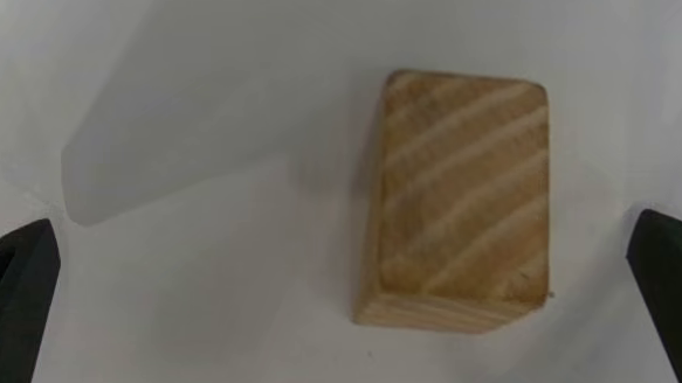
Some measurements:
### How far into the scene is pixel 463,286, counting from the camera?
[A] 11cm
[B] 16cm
A

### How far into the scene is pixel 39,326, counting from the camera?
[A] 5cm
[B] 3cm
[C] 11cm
C

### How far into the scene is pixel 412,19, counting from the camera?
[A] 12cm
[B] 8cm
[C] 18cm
A

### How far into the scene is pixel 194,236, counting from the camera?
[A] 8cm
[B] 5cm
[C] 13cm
C

